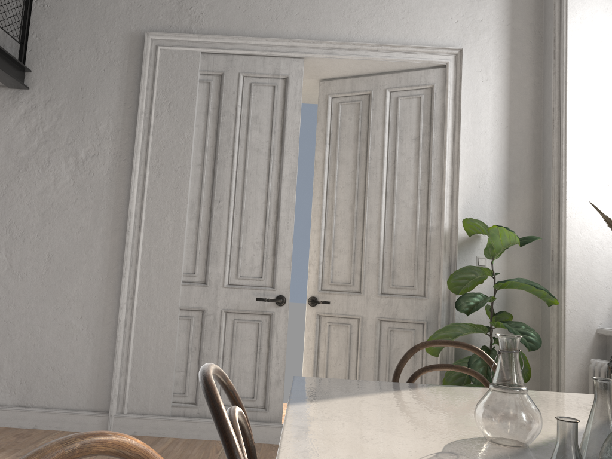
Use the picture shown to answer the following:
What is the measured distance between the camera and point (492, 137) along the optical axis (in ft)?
12.8

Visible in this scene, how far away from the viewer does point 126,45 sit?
158 inches

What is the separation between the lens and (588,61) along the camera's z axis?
3587 mm

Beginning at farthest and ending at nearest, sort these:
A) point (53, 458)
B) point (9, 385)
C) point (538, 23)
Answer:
point (538, 23) > point (9, 385) > point (53, 458)

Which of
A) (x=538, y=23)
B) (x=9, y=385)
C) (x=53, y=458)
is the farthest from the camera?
(x=538, y=23)

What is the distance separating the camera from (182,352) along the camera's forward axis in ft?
12.5

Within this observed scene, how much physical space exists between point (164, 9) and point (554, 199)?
3.17m

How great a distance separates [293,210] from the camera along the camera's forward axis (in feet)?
12.8

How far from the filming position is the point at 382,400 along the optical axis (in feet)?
4.80

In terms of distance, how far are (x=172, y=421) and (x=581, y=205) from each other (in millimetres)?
3127

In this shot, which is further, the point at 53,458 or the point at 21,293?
the point at 21,293

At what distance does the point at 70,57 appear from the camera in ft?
13.2

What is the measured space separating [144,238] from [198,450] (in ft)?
4.97

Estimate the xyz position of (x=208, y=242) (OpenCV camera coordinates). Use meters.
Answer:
(-0.71, 0.06, 3.89)

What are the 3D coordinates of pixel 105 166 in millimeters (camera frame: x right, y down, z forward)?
(-1484, -500, 3922)

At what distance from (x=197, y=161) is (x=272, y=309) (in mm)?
1236

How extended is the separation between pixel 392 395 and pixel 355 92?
315cm

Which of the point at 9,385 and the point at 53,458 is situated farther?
the point at 9,385

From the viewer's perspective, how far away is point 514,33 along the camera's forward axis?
4.00 metres

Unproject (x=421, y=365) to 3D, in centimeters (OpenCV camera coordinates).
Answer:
(83, 94, 381)

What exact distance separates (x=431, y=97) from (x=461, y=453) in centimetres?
343

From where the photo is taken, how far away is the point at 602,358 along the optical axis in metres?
3.38
